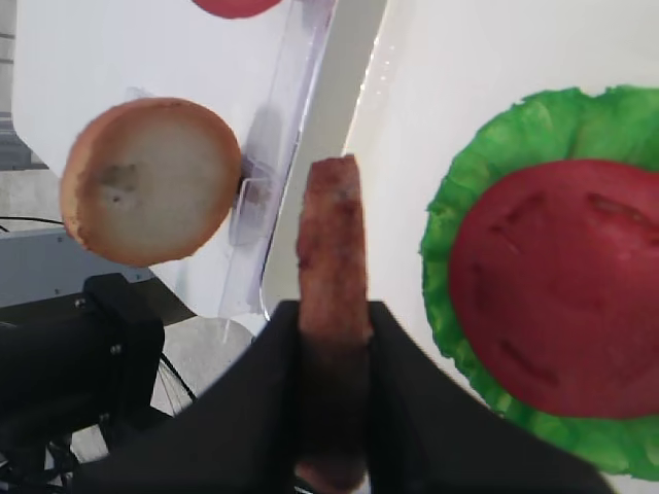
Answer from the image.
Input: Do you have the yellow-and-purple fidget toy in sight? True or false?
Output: false
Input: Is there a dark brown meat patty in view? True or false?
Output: true
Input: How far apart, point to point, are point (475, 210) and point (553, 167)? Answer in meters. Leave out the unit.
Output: 0.030
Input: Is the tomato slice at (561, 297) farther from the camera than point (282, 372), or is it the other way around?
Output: tomato slice at (561, 297)
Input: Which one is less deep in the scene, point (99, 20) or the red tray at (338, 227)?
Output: not found
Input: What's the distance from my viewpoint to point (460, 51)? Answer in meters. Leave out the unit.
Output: 0.207
